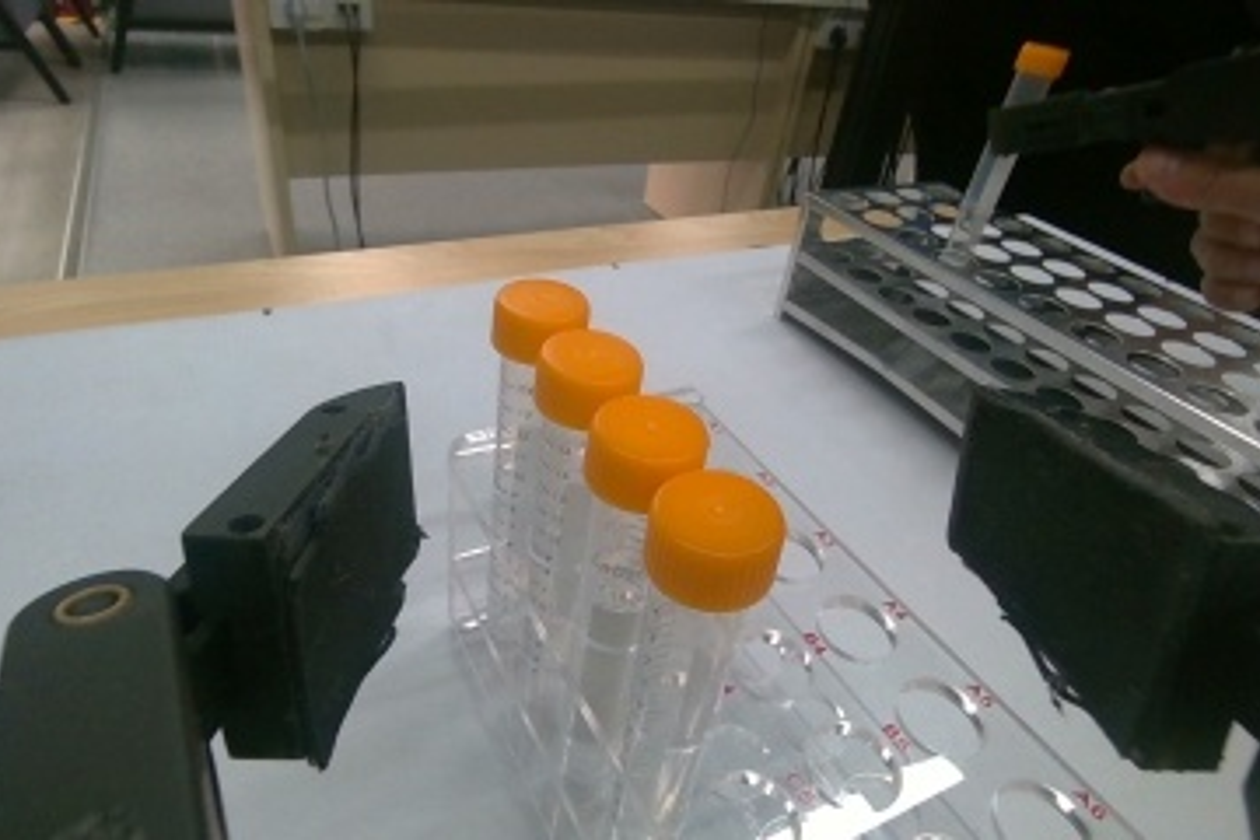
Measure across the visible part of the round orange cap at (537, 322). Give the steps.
True span ≈ 1.9 cm
Opposite edges: (495, 322), (586, 322)
Span in the image = 586 - 495 = 91 px
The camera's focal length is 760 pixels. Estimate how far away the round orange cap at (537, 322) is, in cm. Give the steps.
Depth = focal length × true span / span in the image = 760 × 1.9 / 91 = 15.9 cm
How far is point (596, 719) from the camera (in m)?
0.140
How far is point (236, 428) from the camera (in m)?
0.303
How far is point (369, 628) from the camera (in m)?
0.082
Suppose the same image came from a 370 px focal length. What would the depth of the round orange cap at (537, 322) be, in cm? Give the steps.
Depth = focal length × true span / span in the image = 370 × 1.9 / 91 = 7.7 cm
